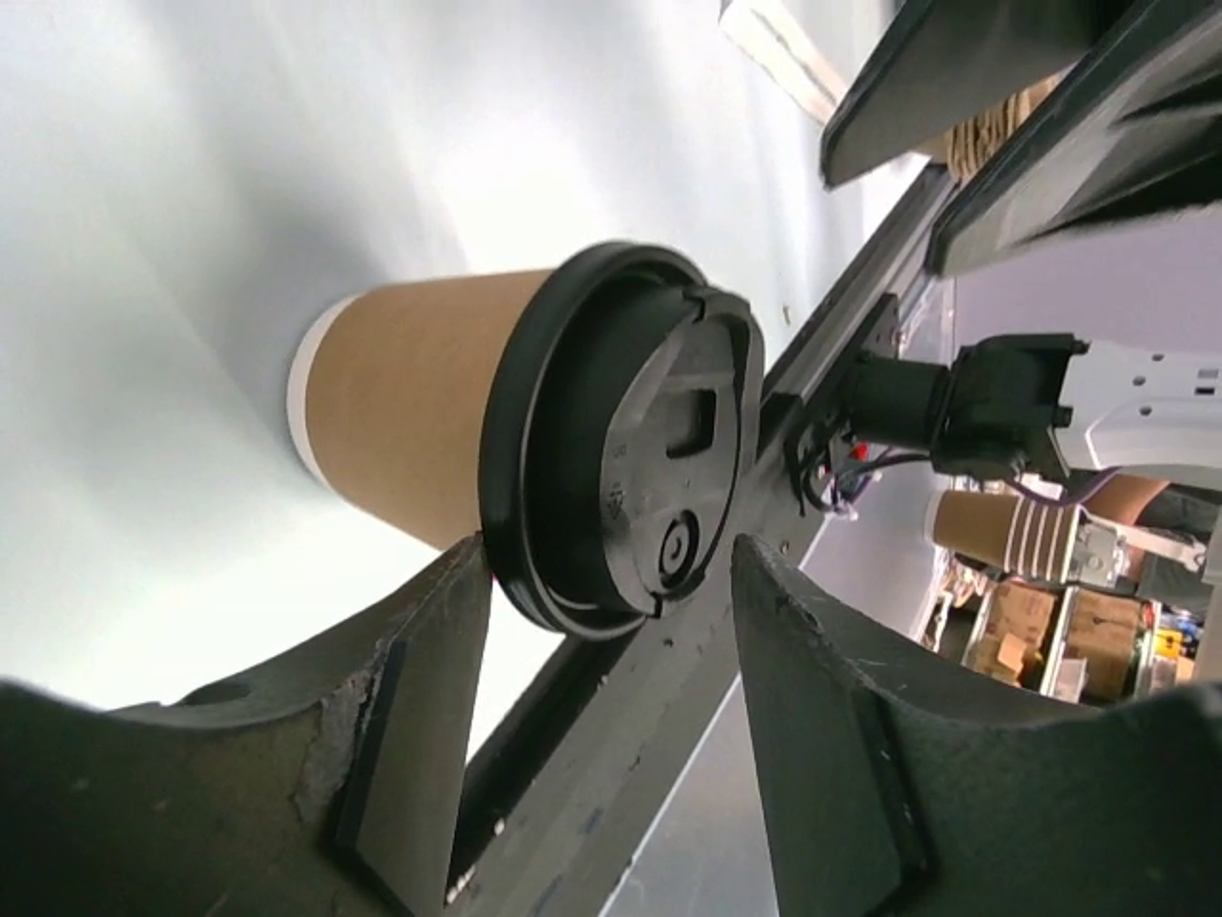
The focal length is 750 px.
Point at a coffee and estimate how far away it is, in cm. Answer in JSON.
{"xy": [411, 430], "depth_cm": 16.1}
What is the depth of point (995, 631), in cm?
397.2
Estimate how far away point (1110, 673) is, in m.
3.82
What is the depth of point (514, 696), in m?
0.30
